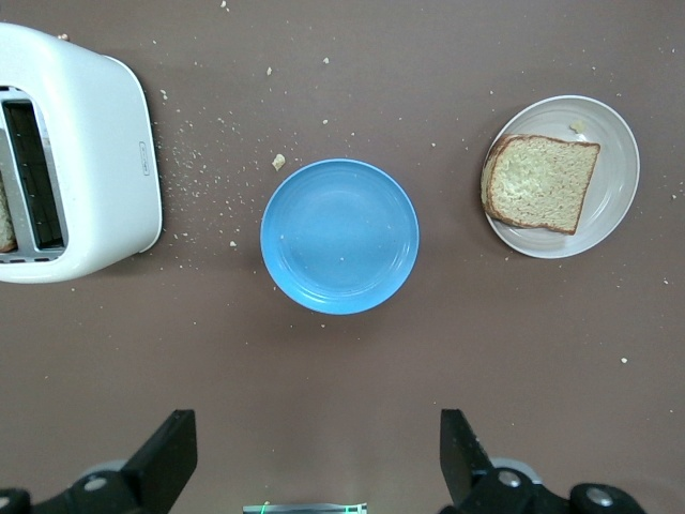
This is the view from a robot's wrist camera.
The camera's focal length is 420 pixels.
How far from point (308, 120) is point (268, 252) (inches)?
I'd say 6.7 in.
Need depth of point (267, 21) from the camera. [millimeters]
The depth is 475 mm.
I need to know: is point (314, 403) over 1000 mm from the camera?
No
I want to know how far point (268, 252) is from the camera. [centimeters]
The depth is 52.4 cm.
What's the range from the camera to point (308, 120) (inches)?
Close to 19.8 in.
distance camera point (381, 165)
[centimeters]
Roughly 52.0 cm from the viewpoint.
